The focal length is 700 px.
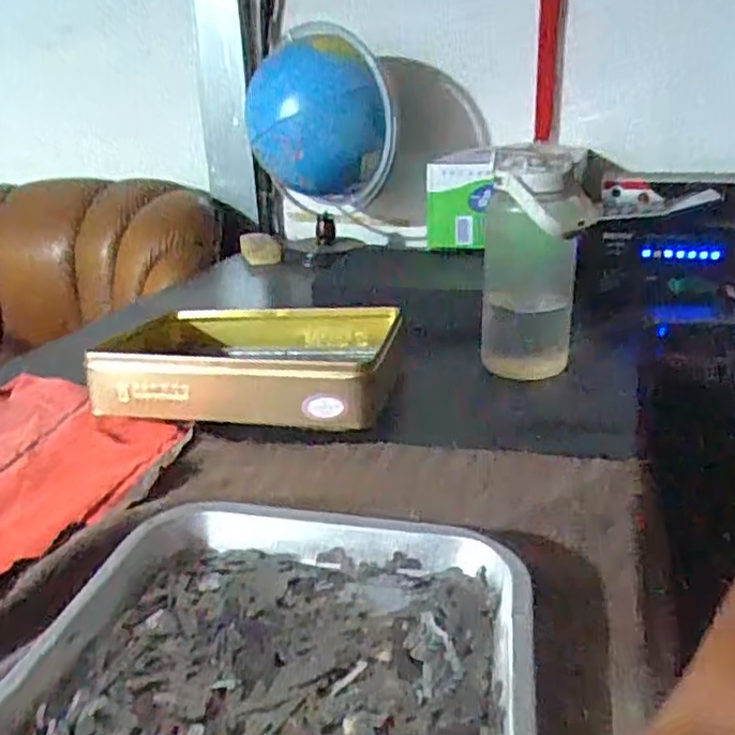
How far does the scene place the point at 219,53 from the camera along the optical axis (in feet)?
4.292

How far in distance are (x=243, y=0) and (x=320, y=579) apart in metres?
1.302

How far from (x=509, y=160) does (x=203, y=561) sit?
21.34 inches

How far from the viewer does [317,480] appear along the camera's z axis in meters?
0.590

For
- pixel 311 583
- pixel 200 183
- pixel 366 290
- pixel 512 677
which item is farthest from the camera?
pixel 200 183

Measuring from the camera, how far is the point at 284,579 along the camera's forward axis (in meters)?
0.470

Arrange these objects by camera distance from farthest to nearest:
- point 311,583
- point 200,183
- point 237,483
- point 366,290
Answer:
point 200,183 → point 366,290 → point 237,483 → point 311,583

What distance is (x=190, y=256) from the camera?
142.3 centimetres

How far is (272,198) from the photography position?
4.951ft

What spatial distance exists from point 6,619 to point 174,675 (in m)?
0.113

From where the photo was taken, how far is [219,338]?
0.859 m

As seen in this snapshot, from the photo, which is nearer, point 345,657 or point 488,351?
point 345,657

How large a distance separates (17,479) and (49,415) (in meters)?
0.126

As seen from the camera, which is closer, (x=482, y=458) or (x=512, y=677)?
(x=512, y=677)

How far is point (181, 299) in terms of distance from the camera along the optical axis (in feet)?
4.811

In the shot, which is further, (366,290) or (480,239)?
(366,290)

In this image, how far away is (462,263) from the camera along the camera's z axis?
3.829 feet

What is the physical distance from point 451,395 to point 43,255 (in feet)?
3.890

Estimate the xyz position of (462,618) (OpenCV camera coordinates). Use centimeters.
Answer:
(5.8, 15.2, 42.7)

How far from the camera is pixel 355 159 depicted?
4.544 feet

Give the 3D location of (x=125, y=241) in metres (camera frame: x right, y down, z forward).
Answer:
(-0.514, -0.268, 1.498)

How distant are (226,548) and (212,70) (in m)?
1.122

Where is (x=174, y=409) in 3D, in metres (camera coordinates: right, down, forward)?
(-0.186, 0.041, 0.678)
